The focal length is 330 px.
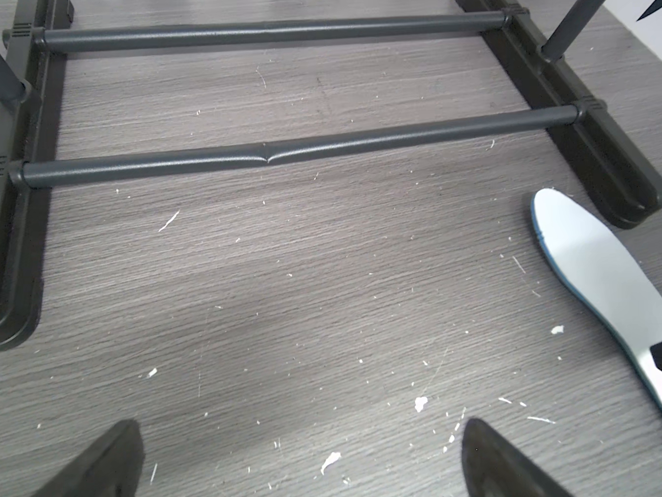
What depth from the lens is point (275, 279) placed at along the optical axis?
0.265m

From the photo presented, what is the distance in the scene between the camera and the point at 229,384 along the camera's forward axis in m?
0.224

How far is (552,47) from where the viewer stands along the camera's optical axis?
39.7 centimetres

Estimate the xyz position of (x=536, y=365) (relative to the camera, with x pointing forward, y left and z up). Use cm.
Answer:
(27.5, -15.5, -8.5)

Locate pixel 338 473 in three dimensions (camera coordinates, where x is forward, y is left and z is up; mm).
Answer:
(215, -4, -137)

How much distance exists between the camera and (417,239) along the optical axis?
30.8cm

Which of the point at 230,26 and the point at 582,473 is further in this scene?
the point at 230,26

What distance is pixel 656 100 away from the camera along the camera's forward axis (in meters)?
0.471

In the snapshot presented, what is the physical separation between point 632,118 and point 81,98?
62.4 centimetres

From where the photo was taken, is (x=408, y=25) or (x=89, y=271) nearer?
(x=89, y=271)

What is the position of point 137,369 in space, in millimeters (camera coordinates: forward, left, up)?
(216, 136, -79)

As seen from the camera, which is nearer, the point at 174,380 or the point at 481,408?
the point at 174,380

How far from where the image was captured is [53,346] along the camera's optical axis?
210 mm

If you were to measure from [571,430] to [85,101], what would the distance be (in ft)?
1.619

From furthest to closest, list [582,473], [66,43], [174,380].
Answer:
[66,43] > [582,473] > [174,380]

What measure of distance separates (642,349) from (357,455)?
24.1 centimetres

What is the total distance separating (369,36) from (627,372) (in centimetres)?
41.5

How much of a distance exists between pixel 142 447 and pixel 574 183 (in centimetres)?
43.2

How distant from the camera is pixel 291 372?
0.237 meters

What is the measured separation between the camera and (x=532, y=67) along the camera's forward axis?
0.415 m

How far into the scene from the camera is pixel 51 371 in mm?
203

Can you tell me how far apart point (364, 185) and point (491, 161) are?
0.143 metres

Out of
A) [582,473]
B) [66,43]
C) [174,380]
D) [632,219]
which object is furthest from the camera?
[632,219]
